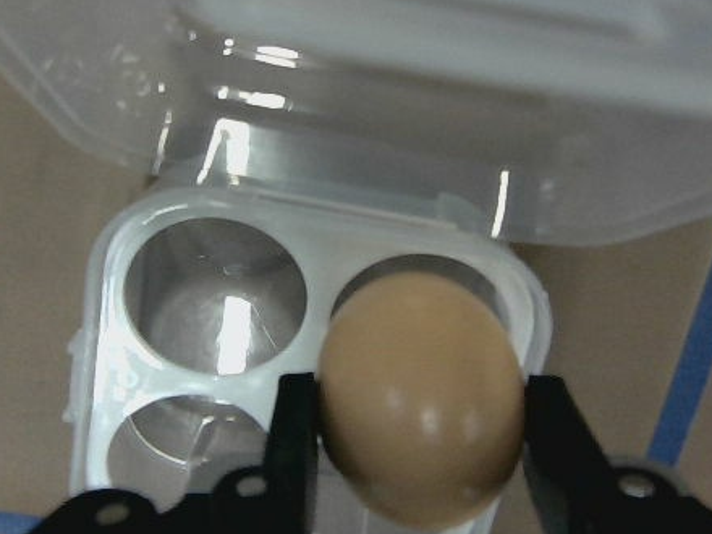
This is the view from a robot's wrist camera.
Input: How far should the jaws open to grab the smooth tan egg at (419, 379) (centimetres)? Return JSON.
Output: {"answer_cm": 3.8}
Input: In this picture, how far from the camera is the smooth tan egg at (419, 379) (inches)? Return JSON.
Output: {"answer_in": 5.4}
